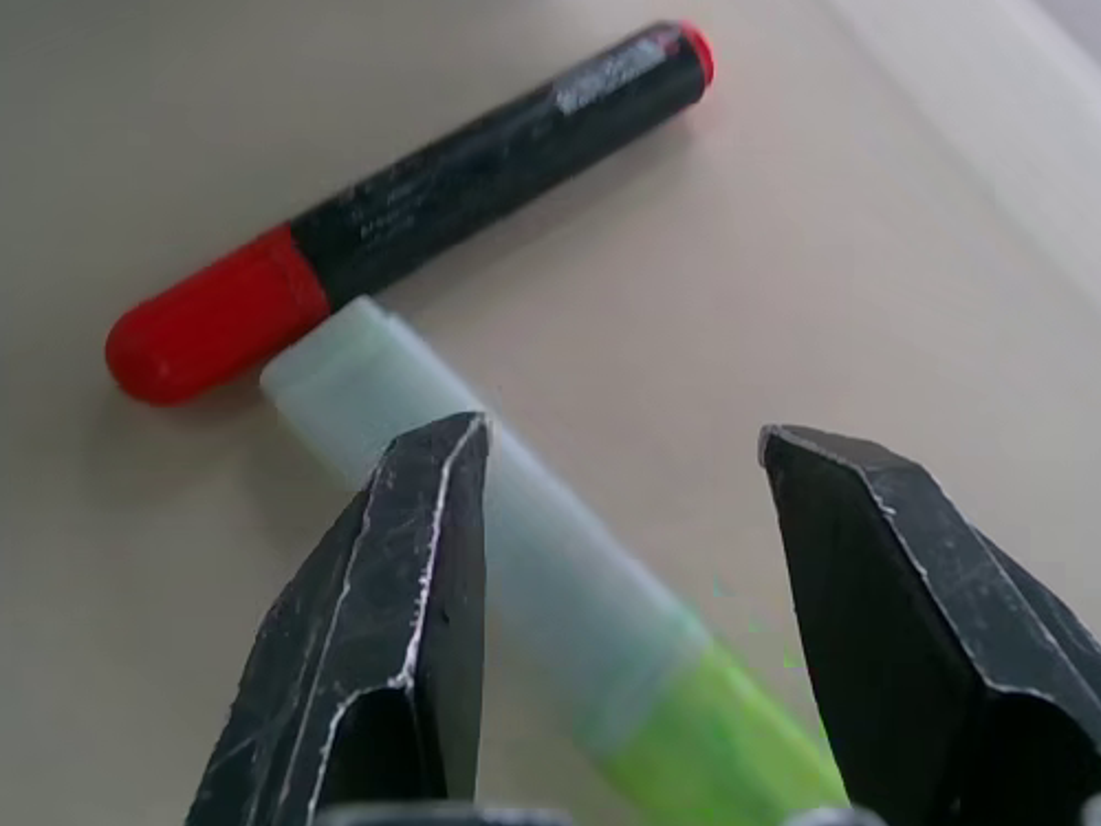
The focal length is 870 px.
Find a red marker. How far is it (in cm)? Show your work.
Location: (419, 208)
Edges: (118, 380), (705, 41)
Apparent size = sqrt((705 - 118)^2 + (380 - 41)^2) = 678 px
Real size ≈ 11.4 cm
Distance from the camera = focal length * real size / apparent size = 870 * 11.4 / 678 = 14.6 cm
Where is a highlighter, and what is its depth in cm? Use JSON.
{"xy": [553, 624], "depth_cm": 11.6}
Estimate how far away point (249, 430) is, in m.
0.132
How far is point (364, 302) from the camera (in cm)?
13.4
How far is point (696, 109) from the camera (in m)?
0.166
